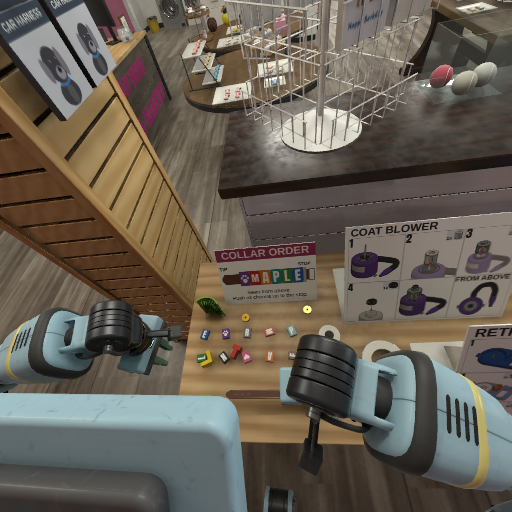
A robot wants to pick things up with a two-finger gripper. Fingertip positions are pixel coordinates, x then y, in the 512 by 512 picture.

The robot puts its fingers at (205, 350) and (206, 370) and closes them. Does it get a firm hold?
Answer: Yes

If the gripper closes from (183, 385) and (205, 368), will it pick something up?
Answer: No

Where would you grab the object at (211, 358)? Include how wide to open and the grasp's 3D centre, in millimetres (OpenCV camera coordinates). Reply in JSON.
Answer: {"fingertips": [[206, 346], [209, 374]], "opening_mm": 81, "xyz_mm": [-144, 309, 727]}

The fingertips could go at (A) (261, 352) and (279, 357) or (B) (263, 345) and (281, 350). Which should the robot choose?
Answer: A

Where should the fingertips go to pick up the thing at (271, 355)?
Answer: [[261, 354], [277, 357]]

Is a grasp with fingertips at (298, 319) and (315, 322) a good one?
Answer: No

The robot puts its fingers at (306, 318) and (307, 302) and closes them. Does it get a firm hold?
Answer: Yes

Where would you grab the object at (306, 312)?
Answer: [[299, 309], [315, 311]]

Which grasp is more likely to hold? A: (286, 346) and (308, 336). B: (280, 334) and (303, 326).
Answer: B

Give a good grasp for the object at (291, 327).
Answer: [[284, 333], [299, 327]]

